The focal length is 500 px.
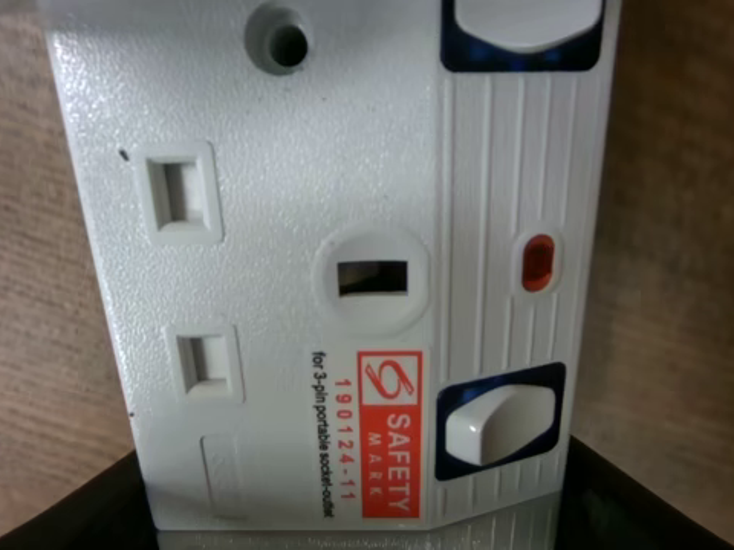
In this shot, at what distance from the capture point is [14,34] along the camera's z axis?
0.253 feet

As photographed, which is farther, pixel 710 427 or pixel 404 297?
pixel 710 427

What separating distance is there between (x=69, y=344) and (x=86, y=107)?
5.9 centimetres

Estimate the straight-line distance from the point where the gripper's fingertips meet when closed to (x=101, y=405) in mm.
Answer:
54

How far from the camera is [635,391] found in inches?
3.62

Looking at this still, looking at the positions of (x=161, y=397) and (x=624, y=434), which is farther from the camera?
(x=624, y=434)

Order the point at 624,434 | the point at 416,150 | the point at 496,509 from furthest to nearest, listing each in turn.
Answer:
the point at 624,434, the point at 496,509, the point at 416,150

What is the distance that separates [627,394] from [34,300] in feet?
0.368

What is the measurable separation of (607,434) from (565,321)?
4.5cm

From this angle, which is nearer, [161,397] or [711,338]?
[161,397]

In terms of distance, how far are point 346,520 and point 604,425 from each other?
55 millimetres

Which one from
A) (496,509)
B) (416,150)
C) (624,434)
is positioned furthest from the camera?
(624,434)

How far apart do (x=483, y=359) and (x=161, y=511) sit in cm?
5.0

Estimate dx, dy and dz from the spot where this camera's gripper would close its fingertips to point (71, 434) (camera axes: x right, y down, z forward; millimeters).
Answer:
(-61, -2, 6)

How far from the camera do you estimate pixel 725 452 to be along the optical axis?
0.312 ft

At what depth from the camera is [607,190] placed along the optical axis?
8.0 cm

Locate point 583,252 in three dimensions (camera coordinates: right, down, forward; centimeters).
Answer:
(2.7, -0.3, 6.2)

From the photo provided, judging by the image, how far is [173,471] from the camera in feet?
0.222

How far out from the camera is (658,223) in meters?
0.082

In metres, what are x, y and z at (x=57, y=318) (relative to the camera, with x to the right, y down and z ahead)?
(-0.058, 0.008, 0.093)

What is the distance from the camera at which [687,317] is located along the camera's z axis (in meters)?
0.087

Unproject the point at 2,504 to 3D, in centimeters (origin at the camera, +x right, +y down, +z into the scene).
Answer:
(-8.0, 5.1, 10.8)

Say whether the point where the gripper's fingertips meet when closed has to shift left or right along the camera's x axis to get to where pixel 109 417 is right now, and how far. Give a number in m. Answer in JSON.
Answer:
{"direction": "left", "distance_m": 0.052}

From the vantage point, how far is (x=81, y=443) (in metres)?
0.102

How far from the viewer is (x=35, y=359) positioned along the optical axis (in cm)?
9.6
